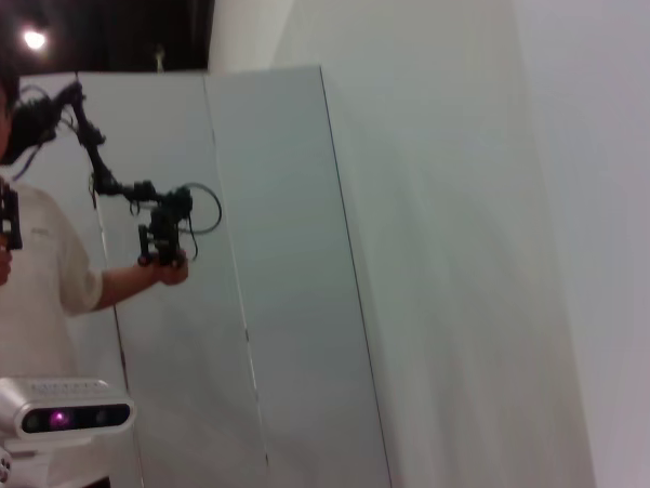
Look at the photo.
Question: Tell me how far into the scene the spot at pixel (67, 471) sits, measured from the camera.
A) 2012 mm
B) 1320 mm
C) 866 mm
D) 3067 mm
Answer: B)

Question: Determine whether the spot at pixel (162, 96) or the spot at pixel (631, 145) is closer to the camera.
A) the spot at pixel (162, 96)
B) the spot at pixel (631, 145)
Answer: B)

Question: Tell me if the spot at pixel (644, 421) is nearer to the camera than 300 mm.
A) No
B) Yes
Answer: A)

